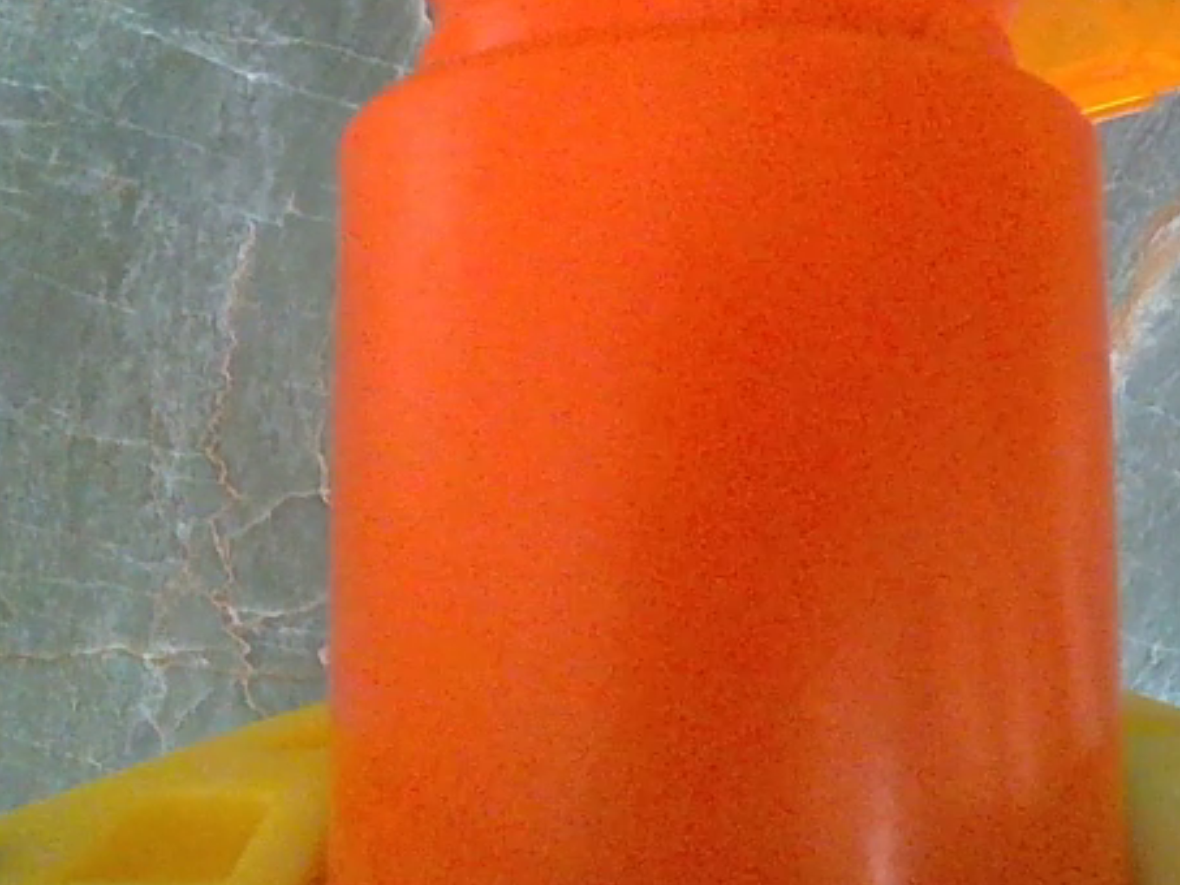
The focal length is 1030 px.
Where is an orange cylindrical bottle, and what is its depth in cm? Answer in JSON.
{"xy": [725, 373], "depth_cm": 5.4}
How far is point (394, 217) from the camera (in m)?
0.060
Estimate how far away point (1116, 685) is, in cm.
6.6
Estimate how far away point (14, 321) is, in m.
0.135
